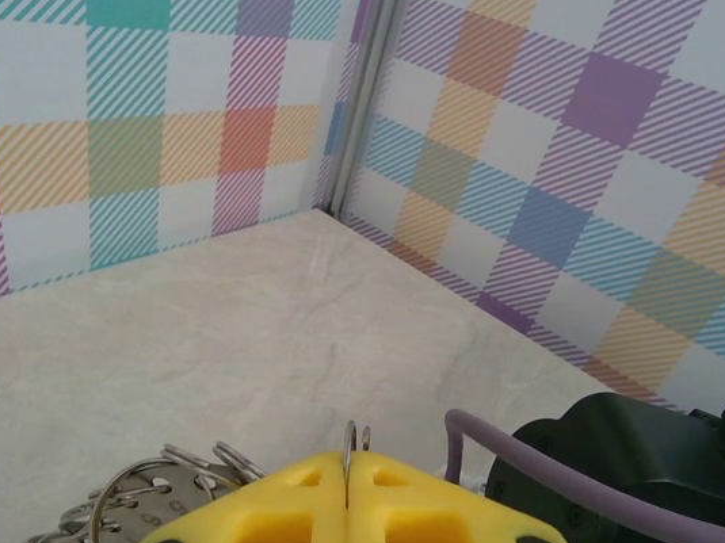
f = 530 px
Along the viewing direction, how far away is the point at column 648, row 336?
approx. 69.0 centimetres
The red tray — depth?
no red tray in this image
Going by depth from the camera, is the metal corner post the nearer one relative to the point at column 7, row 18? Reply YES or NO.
NO
